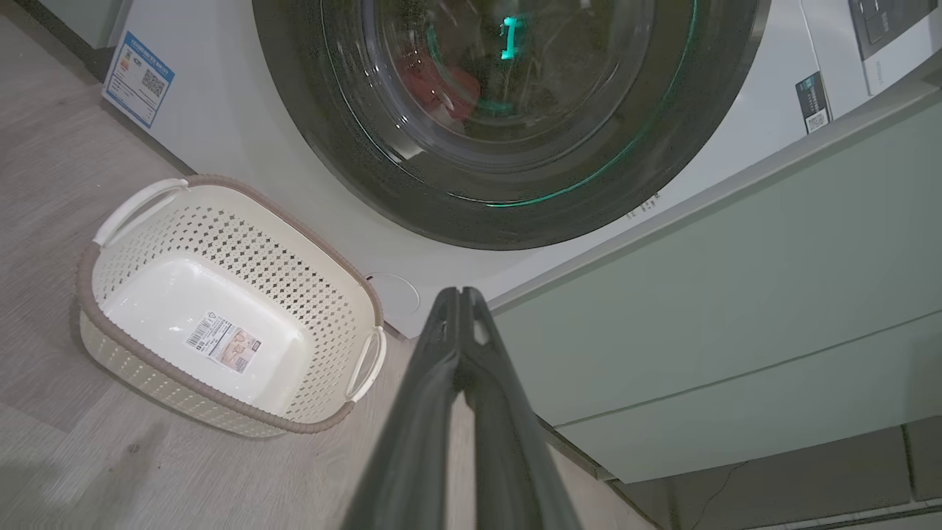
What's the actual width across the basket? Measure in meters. About 0.304 m
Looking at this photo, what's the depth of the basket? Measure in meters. About 0.505 m
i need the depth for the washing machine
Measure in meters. About 0.467 m
